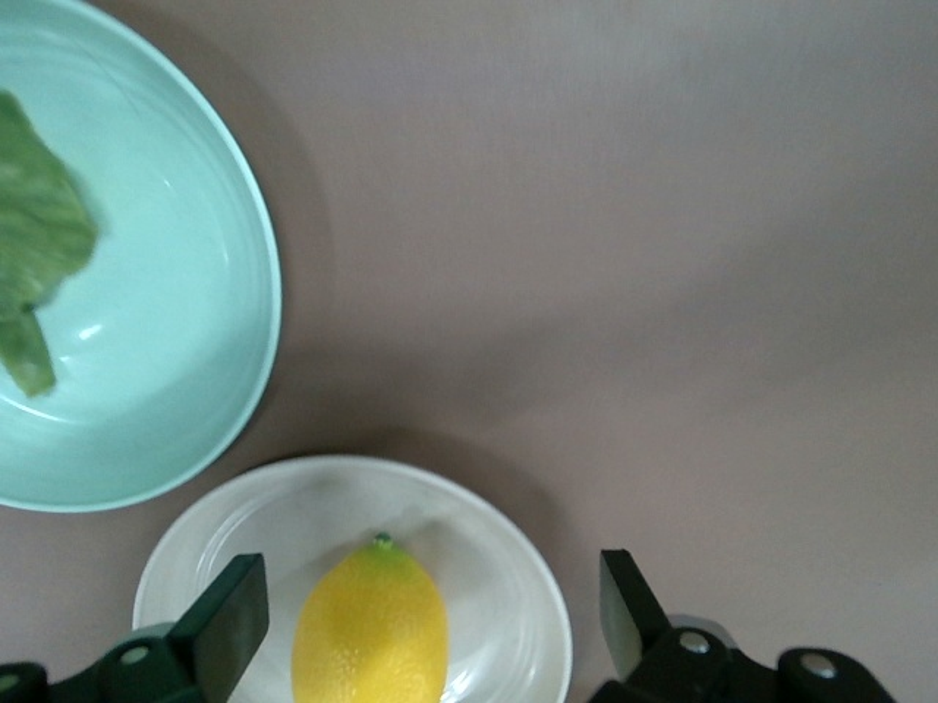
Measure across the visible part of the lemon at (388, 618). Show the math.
Physical span ~ 6.2 cm
Edges: (299, 618), (446, 618)
Apparent span = 446 - 299 = 147 px
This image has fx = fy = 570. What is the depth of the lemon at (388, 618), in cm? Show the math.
Depth = focal length * physical span / apparent span = 570 * 6.2 / 147 = 24.0 cm
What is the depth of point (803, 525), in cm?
26.5
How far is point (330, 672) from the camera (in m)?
0.223
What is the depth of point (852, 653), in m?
0.280
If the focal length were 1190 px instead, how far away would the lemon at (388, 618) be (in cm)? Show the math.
Depth = focal length * physical span / apparent span = 1190 * 6.2 / 147 = 50.2 cm
